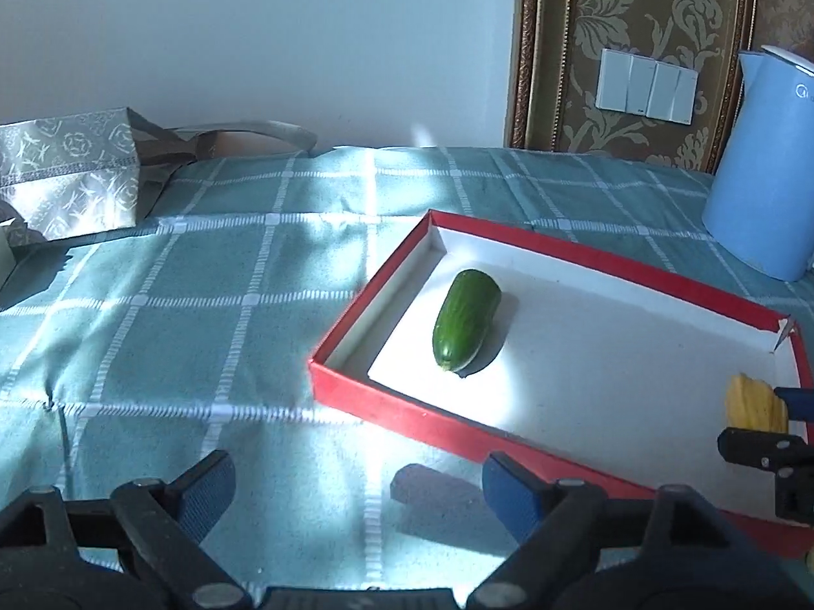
To reach the yellow chunk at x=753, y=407 from the image centre, should the gripper move towards or away from the image's left edge?
=> Away from.
In the camera image, which way should you not move to go from the yellow chunk toward the cucumber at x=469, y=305, left or right?
=> Right.
If the yellow chunk and the cucumber were towed in a line straight toward the camera, would the yellow chunk be in front?
=> Yes.
